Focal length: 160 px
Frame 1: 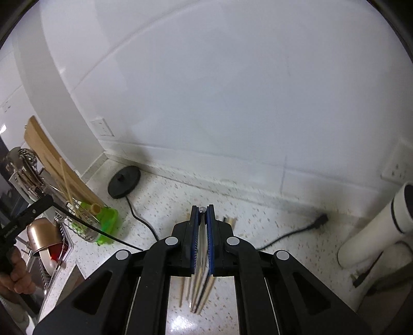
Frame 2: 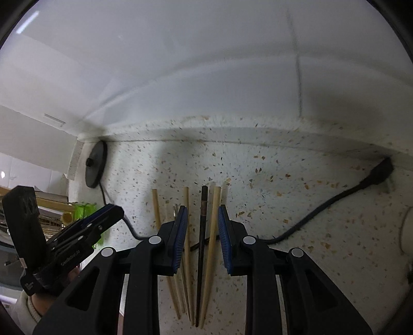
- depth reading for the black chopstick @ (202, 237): 200 mm
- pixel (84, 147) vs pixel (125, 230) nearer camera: pixel (125, 230)
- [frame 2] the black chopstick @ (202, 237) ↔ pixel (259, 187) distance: 98 mm
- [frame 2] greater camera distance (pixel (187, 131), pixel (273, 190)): pixel (187, 131)
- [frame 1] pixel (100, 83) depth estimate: 335 mm
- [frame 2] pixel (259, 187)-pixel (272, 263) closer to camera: pixel (272, 263)
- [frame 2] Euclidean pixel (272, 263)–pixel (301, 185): 132 mm
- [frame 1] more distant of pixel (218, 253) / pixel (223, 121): pixel (223, 121)
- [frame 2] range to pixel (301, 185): 159 mm
